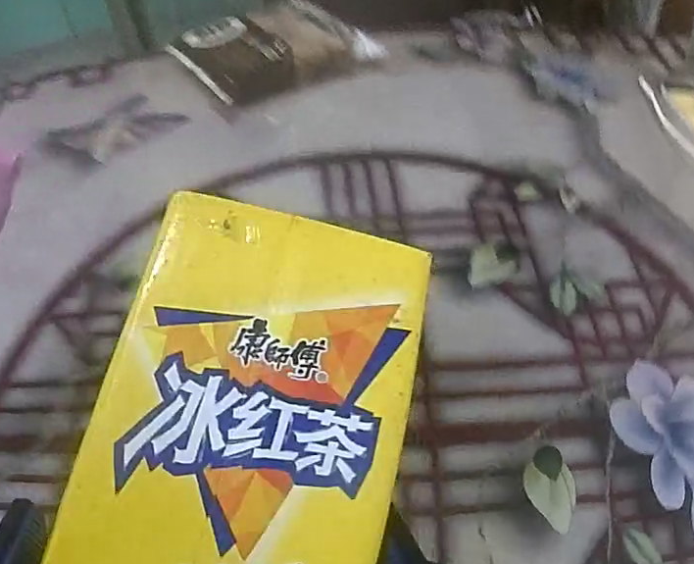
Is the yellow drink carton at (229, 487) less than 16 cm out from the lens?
yes
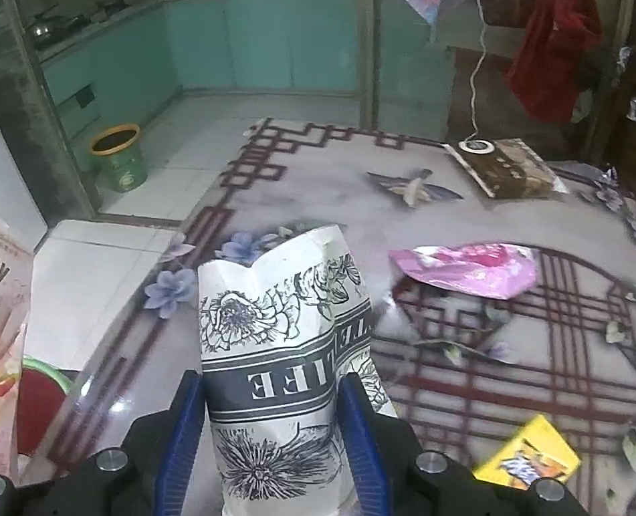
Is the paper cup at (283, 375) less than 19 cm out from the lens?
yes
